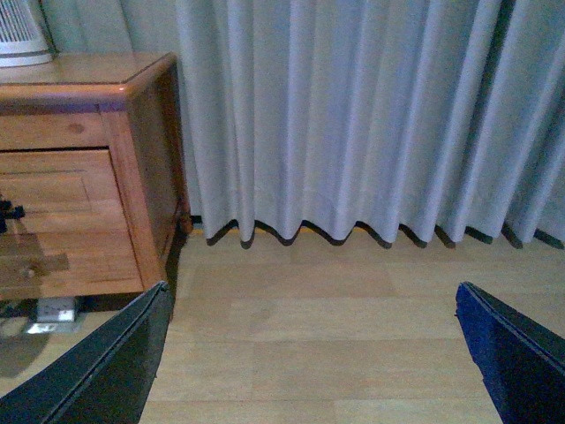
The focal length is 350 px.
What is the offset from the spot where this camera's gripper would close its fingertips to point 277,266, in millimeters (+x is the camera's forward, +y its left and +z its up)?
(879, 22, -117)

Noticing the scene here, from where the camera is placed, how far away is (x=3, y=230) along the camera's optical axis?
571 millimetres

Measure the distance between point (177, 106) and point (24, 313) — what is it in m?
0.587

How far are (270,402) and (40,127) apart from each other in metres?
0.585

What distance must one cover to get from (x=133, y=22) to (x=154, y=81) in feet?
0.655

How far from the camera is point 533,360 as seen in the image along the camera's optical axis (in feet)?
0.243

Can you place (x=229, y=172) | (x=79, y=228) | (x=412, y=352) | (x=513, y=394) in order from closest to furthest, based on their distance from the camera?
(x=513, y=394)
(x=79, y=228)
(x=412, y=352)
(x=229, y=172)

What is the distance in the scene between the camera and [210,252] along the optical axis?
3.379 ft

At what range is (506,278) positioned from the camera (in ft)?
3.097

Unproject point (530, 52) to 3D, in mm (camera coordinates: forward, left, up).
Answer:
(738, -524, 347)

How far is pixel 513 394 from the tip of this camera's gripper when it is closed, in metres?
0.053

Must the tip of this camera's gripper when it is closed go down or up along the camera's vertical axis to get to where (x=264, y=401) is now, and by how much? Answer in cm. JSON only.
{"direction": "down", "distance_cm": 31.3}

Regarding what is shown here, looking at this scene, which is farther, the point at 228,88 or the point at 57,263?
the point at 228,88

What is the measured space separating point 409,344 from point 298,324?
0.240m

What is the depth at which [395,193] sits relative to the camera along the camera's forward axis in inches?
35.53

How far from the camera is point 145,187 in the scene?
23.20 inches

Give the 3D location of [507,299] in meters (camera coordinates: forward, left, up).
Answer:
(0.872, -0.562, -0.207)

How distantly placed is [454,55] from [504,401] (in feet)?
2.738

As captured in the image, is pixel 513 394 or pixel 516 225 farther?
pixel 516 225

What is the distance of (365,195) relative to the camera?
3.133 feet

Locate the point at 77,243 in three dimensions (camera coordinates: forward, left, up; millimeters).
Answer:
(601, 354, -47)

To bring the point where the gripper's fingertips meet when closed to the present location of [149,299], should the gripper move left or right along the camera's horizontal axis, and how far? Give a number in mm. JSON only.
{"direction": "left", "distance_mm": 42}

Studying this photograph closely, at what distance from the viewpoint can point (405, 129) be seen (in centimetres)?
81.8

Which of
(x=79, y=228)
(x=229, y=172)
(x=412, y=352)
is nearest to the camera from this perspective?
(x=79, y=228)

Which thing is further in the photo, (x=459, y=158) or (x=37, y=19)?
(x=459, y=158)

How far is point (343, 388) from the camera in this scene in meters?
0.655

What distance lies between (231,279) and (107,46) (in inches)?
24.55
